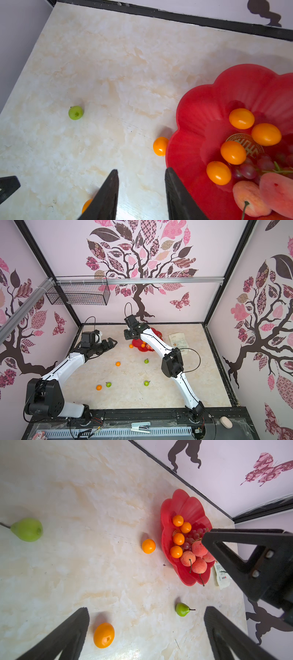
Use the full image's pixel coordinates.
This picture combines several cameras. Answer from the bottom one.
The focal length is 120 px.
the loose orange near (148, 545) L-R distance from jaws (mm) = right by 10
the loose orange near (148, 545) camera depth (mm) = 277
